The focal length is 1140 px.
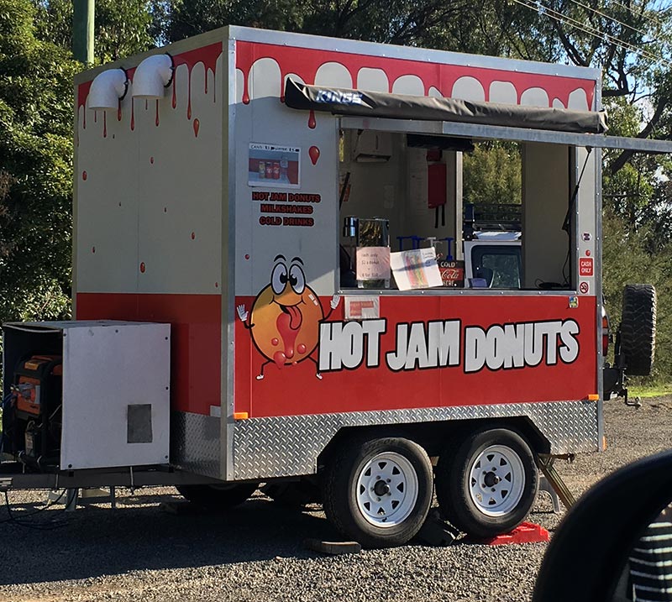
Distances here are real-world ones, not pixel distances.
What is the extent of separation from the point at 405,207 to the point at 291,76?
11.4ft

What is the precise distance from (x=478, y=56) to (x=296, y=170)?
190 centimetres

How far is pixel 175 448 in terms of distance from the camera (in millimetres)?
7902

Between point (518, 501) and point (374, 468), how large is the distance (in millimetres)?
1249

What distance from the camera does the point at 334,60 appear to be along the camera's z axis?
7.98m

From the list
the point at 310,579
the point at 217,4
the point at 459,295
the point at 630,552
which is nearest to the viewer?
the point at 630,552

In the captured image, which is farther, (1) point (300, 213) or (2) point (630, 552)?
(1) point (300, 213)

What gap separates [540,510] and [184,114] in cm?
434

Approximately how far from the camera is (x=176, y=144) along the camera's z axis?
26.5 feet

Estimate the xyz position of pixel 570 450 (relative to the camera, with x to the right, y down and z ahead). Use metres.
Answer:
(1.84, 1.17, 8.94)

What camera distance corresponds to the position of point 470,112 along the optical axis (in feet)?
27.4

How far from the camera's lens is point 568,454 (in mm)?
8945

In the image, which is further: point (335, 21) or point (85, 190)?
point (335, 21)

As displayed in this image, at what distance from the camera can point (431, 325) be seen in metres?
8.27

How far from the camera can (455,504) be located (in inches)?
326

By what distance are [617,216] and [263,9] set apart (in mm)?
10169

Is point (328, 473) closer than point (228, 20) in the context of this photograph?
Yes

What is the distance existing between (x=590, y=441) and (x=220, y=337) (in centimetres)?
330

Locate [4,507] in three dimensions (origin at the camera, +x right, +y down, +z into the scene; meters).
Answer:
(-2.69, 1.67, 9.25)

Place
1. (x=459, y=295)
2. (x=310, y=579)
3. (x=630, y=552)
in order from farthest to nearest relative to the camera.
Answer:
(x=459, y=295), (x=310, y=579), (x=630, y=552)

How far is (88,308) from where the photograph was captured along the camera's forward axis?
9.20 metres

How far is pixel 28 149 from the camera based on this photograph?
1341cm

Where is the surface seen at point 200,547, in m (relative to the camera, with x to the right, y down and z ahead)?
(-0.95, 1.73, 7.98)
